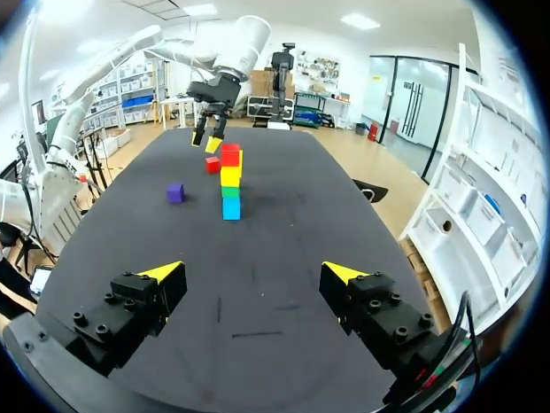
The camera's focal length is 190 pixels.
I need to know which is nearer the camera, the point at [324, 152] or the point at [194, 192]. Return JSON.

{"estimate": "point at [194, 192]"}

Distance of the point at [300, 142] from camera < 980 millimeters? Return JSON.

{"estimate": true}

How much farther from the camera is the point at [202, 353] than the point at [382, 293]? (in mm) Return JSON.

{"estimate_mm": 85}

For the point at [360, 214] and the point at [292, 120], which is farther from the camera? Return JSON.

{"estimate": "point at [292, 120]"}

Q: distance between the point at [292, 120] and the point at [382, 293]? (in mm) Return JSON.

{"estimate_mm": 4507}

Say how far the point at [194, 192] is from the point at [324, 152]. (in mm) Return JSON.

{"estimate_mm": 478}

